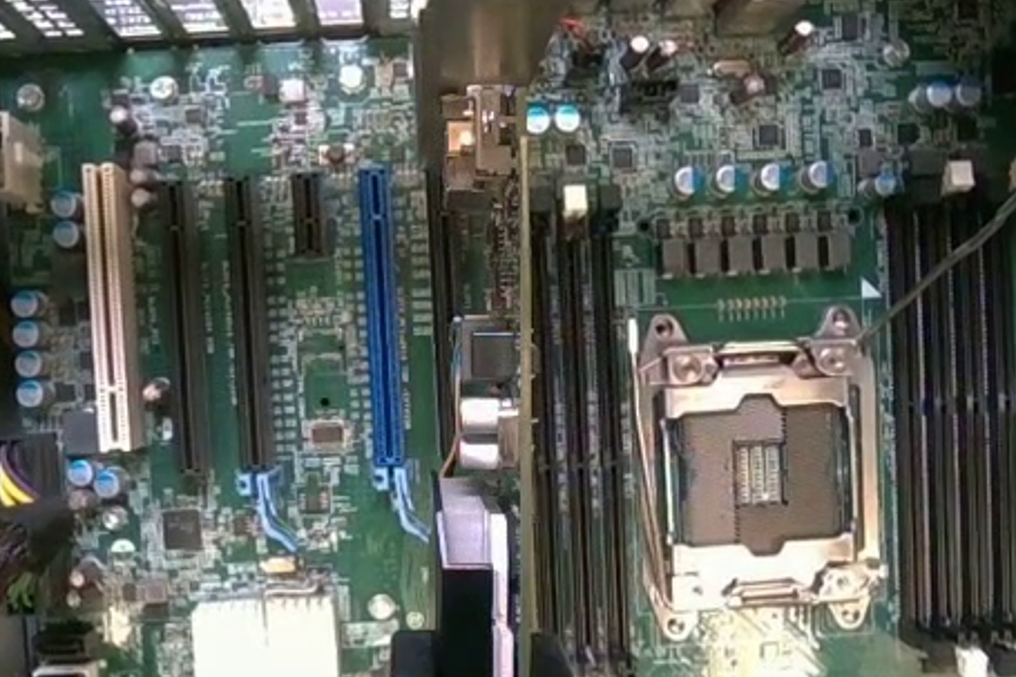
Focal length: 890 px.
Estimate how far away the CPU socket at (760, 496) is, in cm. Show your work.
Real span ~ 8.2 cm
Edges: (752, 342), (767, 605)
Apparent span = sqrt((767 - 752)**2 + (605 - 342)**2) = 263 px
Distance from the camera = focal length * real span / apparent span = 890 * 8.2 / 263 = 27.7 cm
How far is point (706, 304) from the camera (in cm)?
27.4
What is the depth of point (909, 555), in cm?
27.4
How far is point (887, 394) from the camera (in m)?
0.276
